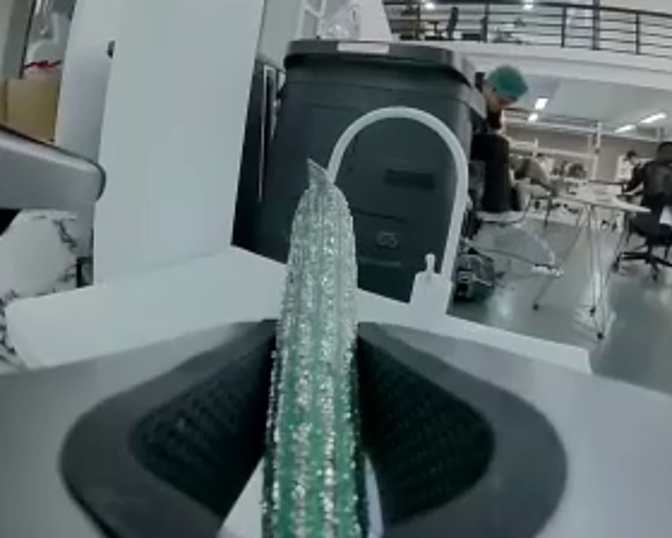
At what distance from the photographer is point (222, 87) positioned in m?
0.69

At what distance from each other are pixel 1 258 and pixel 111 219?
0.27 meters

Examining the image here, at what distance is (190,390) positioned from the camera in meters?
0.07

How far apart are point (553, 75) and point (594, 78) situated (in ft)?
2.13

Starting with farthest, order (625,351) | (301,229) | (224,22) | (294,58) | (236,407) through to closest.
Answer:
(625,351), (294,58), (224,22), (301,229), (236,407)

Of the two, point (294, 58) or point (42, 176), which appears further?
point (294, 58)

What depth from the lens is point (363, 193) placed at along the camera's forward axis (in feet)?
2.93

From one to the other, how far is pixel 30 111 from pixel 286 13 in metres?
1.49

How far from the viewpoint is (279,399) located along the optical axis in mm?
92

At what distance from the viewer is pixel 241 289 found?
2.169 feet

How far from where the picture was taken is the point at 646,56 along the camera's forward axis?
3.83 m

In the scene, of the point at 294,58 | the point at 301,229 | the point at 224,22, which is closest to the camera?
the point at 301,229

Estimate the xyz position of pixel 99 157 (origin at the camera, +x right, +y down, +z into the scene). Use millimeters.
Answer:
(-521, -215, 679)

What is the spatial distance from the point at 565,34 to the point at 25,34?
21.996 ft

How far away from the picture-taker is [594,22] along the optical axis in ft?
13.28

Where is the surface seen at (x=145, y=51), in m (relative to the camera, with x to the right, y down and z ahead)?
(-0.404, -0.425, 0.596)

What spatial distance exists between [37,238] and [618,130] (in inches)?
277.76

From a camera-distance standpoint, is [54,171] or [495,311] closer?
[54,171]

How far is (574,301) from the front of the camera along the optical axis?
2261 millimetres

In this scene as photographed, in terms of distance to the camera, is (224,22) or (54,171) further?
(224,22)

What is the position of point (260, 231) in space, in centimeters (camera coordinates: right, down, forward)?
(-21.7, -10.1, 103.4)

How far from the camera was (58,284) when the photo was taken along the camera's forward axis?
31.35 inches

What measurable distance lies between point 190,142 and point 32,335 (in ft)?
1.58
